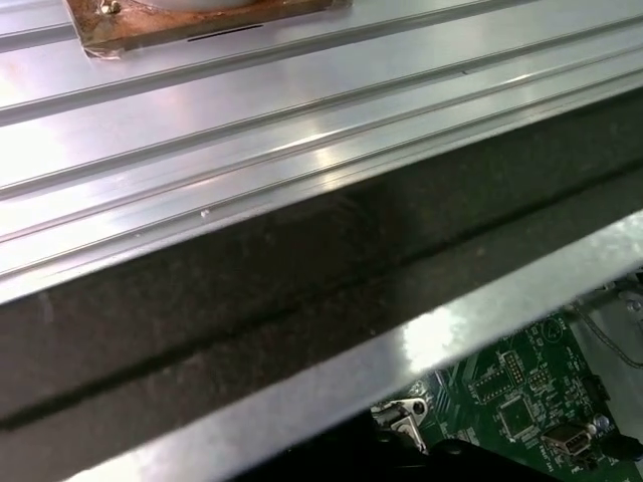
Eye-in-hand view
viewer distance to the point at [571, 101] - 271 millimeters.
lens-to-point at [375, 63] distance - 245 millimeters.
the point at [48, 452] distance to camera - 28 millimeters.
